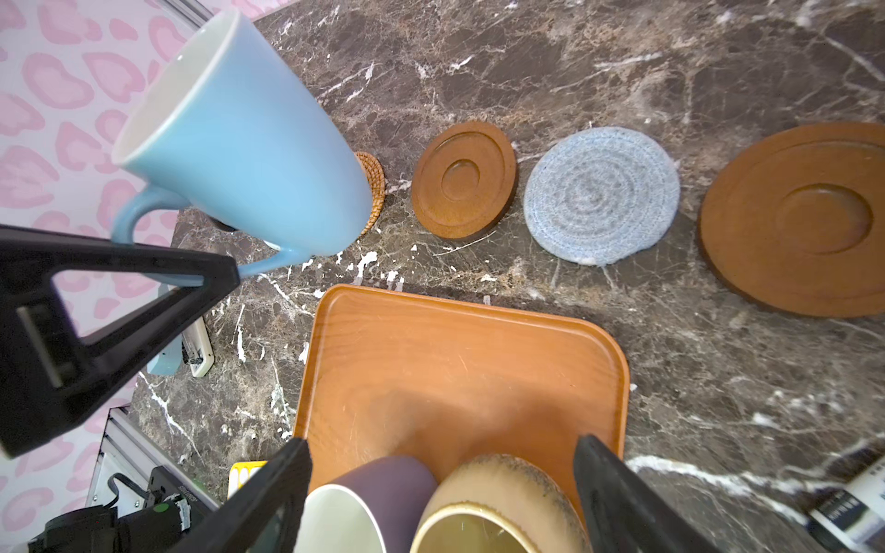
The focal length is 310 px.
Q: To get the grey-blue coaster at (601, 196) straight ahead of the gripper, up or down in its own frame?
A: up
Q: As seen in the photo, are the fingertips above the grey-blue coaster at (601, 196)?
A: no
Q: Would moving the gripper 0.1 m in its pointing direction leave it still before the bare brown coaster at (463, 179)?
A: yes
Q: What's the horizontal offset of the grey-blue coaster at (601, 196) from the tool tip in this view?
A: right 0.125 m
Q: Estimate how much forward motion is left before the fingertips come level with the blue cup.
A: 0.073 m
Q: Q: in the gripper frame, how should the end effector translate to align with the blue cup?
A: left 0.083 m; up 0.077 m
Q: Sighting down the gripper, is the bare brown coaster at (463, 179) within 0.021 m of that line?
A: no
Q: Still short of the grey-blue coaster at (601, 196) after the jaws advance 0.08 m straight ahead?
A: yes
